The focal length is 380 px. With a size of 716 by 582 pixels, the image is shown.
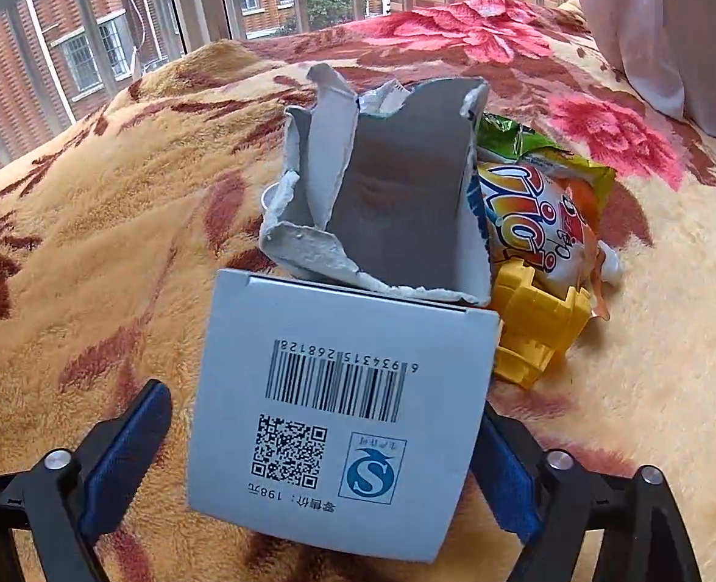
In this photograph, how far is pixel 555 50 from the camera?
442 mm

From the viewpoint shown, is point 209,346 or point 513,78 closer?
point 209,346

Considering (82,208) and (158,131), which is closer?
(82,208)

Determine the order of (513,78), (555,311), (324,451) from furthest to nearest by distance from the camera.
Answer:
1. (513,78)
2. (555,311)
3. (324,451)

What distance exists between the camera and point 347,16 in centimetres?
53.2

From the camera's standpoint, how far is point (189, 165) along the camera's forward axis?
9.49 inches

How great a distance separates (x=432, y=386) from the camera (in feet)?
0.244

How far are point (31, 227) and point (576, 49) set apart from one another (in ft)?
2.588

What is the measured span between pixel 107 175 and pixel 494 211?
0.277m

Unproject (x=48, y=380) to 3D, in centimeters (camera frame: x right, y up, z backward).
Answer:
(-14.2, -4.3, -12.7)

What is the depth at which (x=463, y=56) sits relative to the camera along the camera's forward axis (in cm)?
39.5

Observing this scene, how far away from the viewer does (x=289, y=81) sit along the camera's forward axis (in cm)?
33.0

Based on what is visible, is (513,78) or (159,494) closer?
(159,494)

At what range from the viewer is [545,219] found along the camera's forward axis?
151 mm

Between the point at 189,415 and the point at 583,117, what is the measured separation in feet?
1.373

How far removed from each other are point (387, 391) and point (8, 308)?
0.734ft

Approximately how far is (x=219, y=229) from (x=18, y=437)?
155 millimetres

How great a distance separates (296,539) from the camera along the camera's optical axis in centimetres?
7.1

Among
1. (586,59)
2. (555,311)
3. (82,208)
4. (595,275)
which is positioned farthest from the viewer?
(586,59)

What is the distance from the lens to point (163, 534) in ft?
0.343

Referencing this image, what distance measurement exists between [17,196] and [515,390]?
411mm

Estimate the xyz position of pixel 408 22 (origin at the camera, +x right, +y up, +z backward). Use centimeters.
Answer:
(8.9, 39.7, -45.4)

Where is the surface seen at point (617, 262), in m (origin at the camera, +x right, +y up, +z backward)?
(0.150, 0.015, -0.177)
